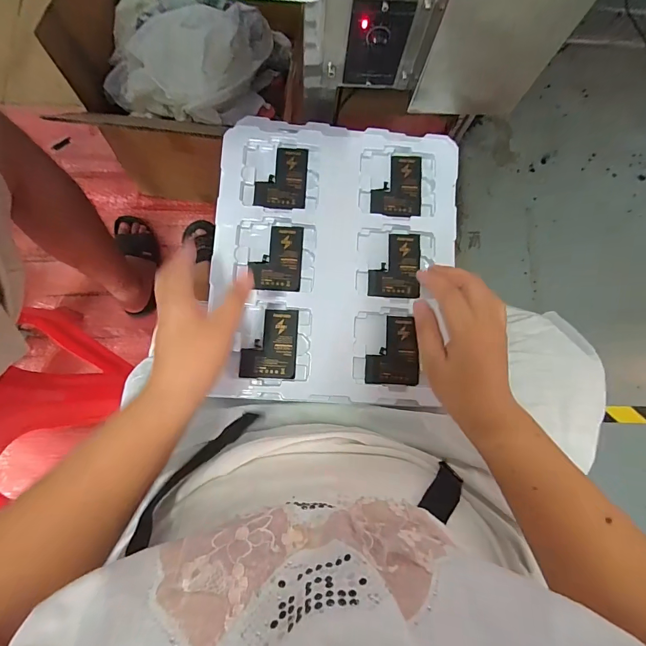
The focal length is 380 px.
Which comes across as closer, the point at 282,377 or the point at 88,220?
the point at 282,377

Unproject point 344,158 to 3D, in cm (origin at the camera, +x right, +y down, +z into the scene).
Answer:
(2.6, -19.6, 45.2)

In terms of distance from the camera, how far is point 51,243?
66.5 centimetres

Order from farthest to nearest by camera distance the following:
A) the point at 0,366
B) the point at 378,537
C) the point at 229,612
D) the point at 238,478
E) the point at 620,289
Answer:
the point at 620,289, the point at 0,366, the point at 238,478, the point at 378,537, the point at 229,612

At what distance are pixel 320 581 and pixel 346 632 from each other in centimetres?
2.4

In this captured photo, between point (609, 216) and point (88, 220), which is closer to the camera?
point (88, 220)

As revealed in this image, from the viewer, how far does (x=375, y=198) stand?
0.454 m

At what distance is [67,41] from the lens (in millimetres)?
627

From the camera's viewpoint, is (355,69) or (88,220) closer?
(355,69)

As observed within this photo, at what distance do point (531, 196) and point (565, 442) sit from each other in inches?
35.31

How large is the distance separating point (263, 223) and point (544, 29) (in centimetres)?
41.6

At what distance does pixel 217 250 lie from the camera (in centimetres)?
43.1

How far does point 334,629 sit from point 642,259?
133.9cm

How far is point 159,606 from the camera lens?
15.2 centimetres

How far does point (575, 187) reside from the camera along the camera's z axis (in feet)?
3.604

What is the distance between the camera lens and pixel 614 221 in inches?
42.92

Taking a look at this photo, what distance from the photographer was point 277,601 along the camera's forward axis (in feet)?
0.552

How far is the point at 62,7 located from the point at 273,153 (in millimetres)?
488

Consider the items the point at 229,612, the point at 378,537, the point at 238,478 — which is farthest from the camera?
the point at 238,478

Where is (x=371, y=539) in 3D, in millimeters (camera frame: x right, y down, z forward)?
(26, 114, 201)

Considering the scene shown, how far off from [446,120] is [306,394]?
913 mm

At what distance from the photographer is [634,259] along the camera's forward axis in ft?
3.564

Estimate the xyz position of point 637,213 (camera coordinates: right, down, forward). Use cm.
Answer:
(90.9, -31.7, 109.8)
